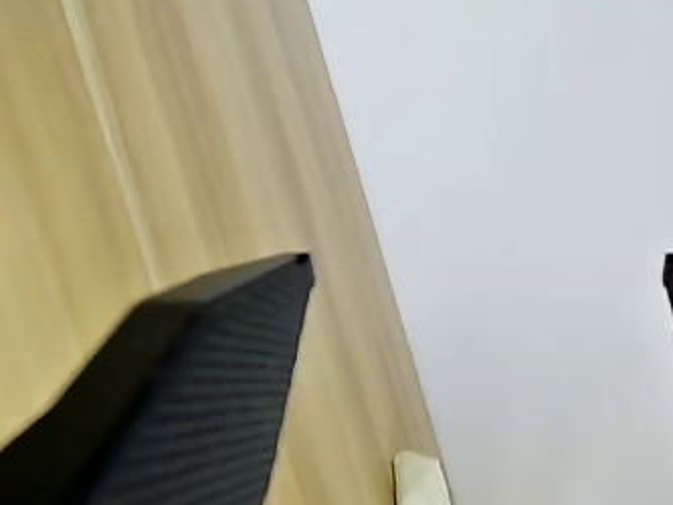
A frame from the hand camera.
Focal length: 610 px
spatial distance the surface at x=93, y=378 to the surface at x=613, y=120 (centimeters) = 59.6
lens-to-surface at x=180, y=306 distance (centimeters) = 7.5
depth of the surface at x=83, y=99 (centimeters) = 27.1
